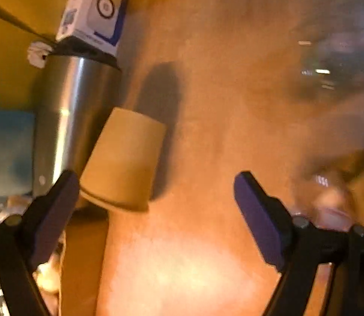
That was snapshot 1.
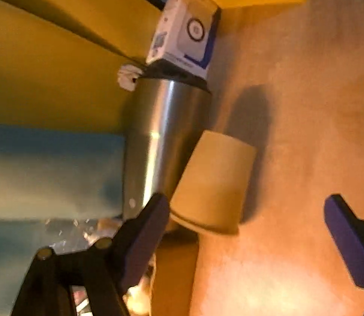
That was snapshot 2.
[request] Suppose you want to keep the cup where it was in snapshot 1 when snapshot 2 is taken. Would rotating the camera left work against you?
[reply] Yes
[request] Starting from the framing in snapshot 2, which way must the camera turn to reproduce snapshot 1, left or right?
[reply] Right
